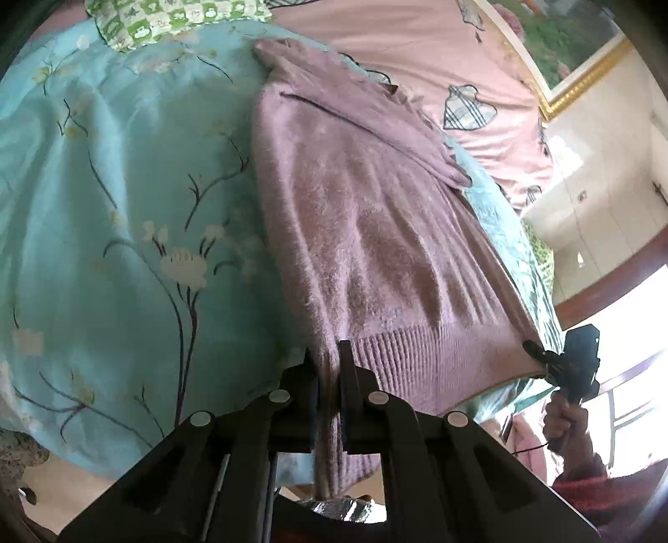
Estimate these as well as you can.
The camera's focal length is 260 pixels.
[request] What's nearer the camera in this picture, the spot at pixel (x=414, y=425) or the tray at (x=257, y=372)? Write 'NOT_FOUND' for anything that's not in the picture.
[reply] NOT_FOUND
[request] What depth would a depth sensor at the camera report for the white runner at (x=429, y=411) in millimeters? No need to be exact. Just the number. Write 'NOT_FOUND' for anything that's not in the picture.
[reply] NOT_FOUND
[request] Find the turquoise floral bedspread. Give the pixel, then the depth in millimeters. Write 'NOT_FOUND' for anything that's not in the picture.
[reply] (x=125, y=217), 126 millimeters
